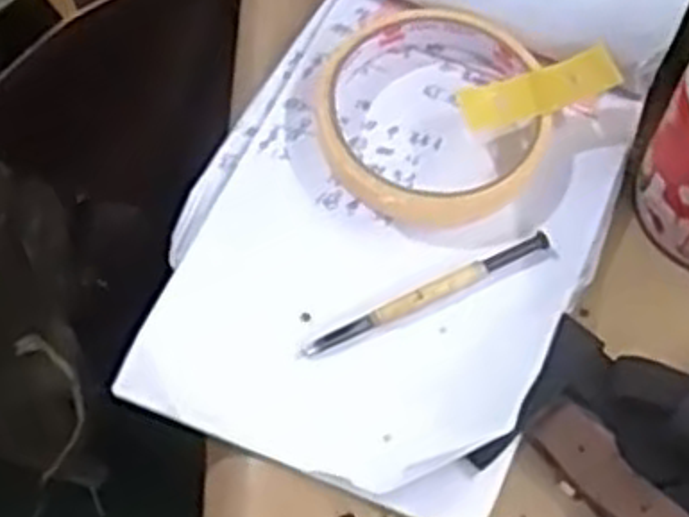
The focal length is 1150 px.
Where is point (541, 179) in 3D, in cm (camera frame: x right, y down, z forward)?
(7.4, -3.0, 42.6)

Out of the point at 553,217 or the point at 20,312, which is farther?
the point at 20,312

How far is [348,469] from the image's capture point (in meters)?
0.365

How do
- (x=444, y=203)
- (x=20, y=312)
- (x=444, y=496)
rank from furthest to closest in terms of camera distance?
(x=20, y=312), (x=444, y=203), (x=444, y=496)

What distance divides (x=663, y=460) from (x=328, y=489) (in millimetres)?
110

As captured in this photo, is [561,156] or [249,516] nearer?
[249,516]

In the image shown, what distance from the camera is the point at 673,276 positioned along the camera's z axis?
1.378ft

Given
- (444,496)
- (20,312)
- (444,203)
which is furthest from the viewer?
(20,312)

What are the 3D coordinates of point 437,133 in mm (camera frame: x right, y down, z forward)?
(36, -48, 435)

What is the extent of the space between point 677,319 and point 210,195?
175 mm

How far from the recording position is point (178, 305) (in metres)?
0.395

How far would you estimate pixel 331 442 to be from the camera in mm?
370

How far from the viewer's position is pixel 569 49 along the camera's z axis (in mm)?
441

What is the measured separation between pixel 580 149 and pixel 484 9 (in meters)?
0.068

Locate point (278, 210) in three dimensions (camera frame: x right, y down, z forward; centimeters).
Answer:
(-2.4, -1.7, 41.4)

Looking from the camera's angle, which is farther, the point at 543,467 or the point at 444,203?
the point at 444,203

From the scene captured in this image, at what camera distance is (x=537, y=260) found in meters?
0.409

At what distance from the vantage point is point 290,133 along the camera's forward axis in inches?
16.98

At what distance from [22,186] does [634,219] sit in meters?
0.516

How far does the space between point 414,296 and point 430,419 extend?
0.046 meters

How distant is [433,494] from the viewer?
0.365m

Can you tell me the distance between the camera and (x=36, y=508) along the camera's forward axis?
1.047 m

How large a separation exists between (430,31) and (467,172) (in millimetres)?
62
